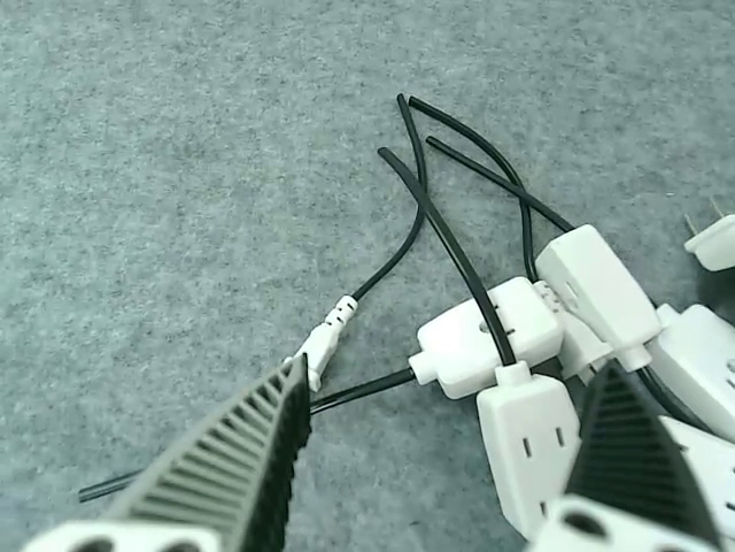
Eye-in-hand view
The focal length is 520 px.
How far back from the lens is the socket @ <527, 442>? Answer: 16.2 centimeters, roughly.
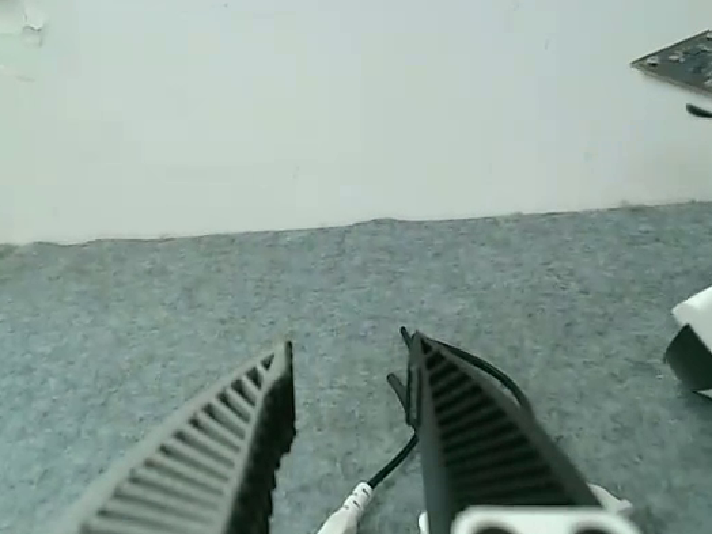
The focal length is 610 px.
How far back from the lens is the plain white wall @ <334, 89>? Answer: 44.5 centimeters, roughly.
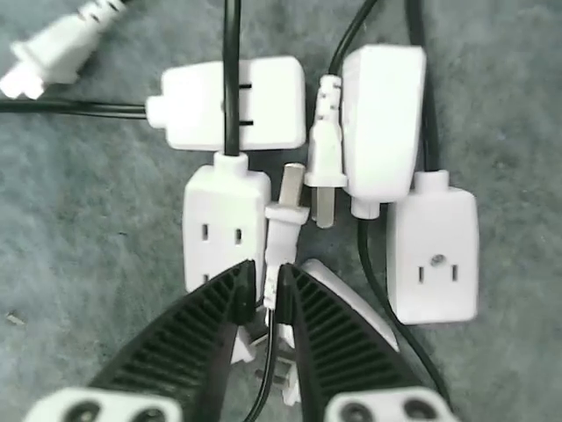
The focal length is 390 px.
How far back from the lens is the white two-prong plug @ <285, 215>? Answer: 14.4 centimeters, roughly.
